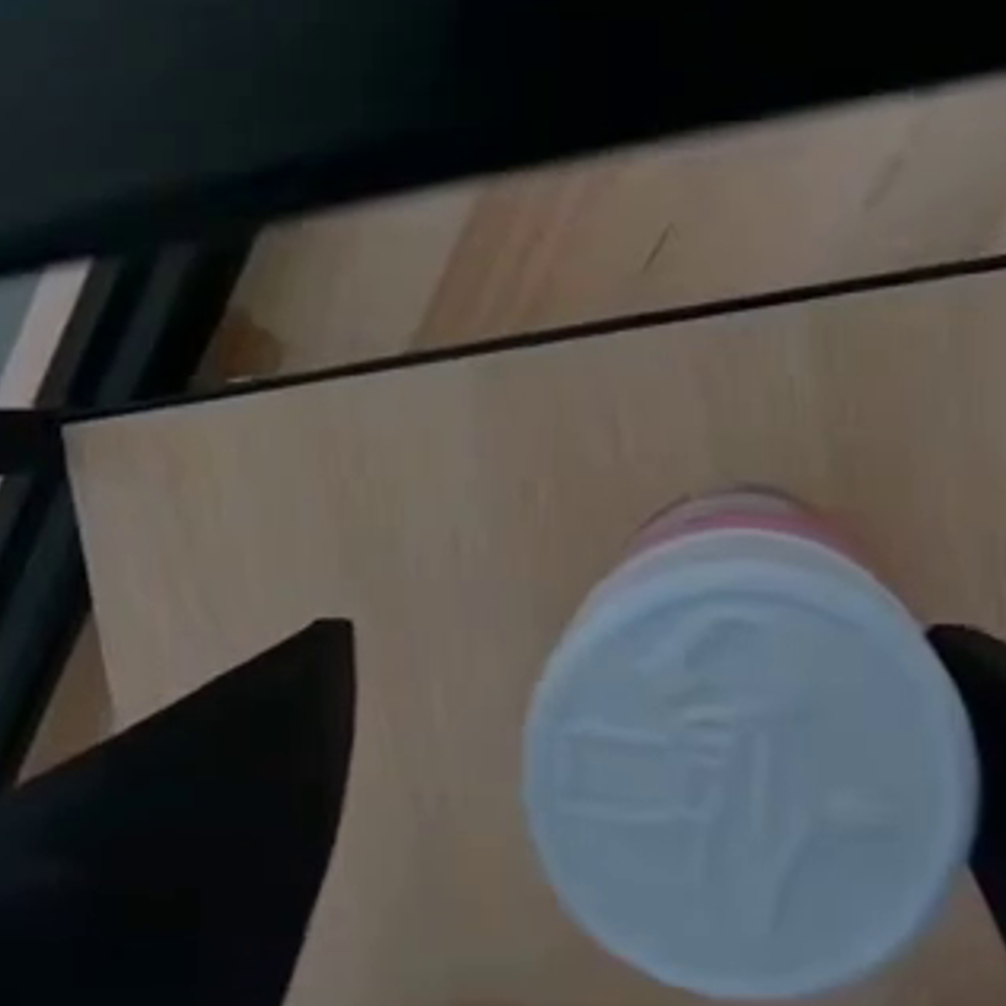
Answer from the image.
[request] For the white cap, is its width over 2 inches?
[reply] No
